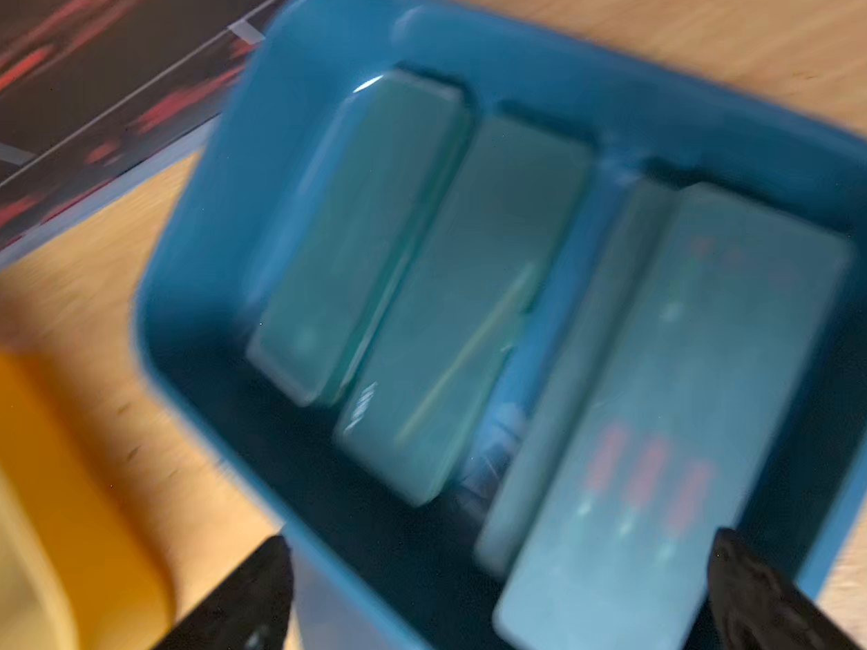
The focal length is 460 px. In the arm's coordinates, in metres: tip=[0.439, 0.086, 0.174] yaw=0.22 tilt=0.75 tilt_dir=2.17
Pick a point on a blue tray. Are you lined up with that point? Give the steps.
Blue tray: at (534, 52)
Spot straight below the gripper: (586, 482)
Gap right in the picture ≈ -0.015 m
Gap up in the picture ≈ 0.184 m
Picture right, in the arm's axes = (cos(yaw), sin(yaw)) = (cos(0.22), sin(0.22)) = (0.976, 0.218)
Picture up, in the arm's axes = (-sin(yaw), cos(yaw)) = (-0.218, 0.976)
Move = gap right * picture right + gap up * picture up = -0.015 * (0.976, 0.218) + 0.184 * (-0.218, 0.976) = (-0.055, 0.176) m
Goal = tip + move = (0.439, 0.086) + (-0.055, 0.176) = (0.384, 0.262) m
Distance to move = sqrt((-0.055)^2 + 0.176^2) = 0.184 m
Lined up (within 0.02 m)? 0.184 >= 0.02, so no
